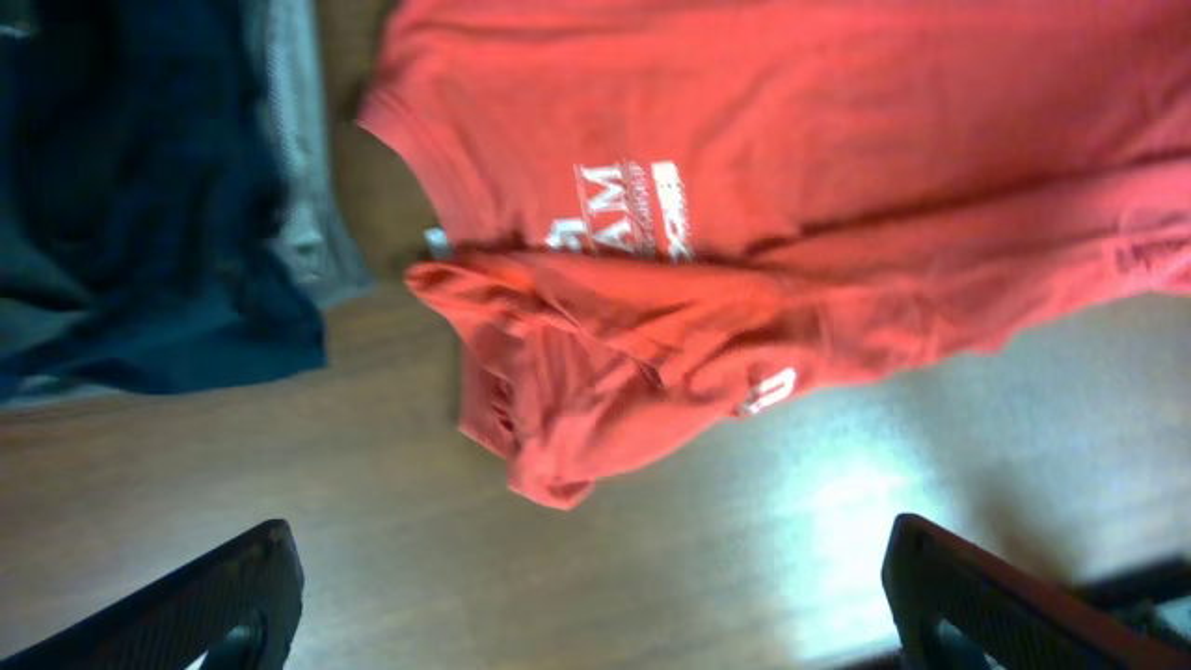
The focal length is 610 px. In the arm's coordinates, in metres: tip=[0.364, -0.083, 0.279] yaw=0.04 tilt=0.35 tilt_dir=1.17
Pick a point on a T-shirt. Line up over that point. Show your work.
T-shirt: pixel (775, 196)
Spot straight below the gripper: (524, 329)
Gap right in the picture ~ 0.162 m
Gap up in the picture ~ 0.084 m
Picture right, in the arm's axes = (cos(yaw), sin(yaw)) = (cos(0.04), sin(0.04)) = (0.999, 0.040)
Picture up, in the arm's axes = (-sin(yaw), cos(yaw)) = (-0.040, 0.999)
Move = gap right * picture right + gap up * picture up = 0.162 * (0.999, 0.040) + 0.084 * (-0.040, 0.999) = (0.158, 0.090) m
Target = tip + move = (0.364, -0.083) + (0.158, 0.090) = (0.522, 0.007) m
Distance to move = sqrt(0.158**2 + 0.090**2) = 0.182 m
Lined up before the move (within 0.02 m)? 0.182 >= 0.02, so no
